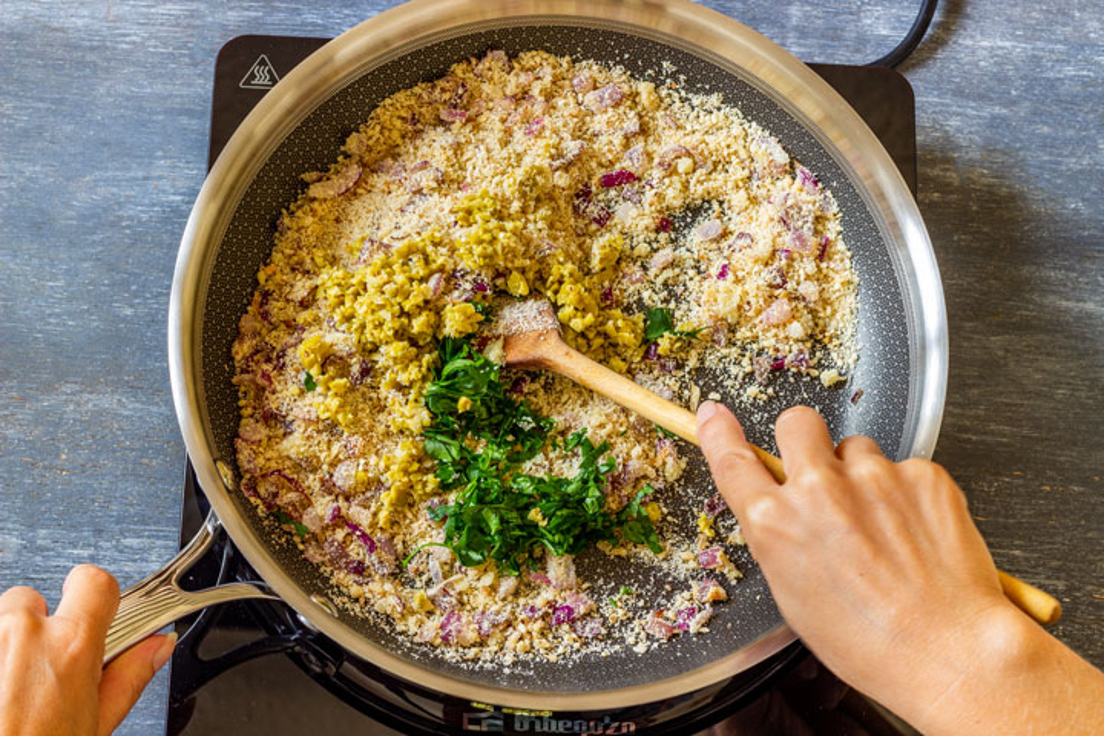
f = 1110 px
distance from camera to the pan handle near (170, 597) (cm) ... 40
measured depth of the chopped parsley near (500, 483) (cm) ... 45
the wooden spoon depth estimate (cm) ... 45
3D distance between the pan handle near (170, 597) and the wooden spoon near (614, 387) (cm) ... 19
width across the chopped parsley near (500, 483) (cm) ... 8
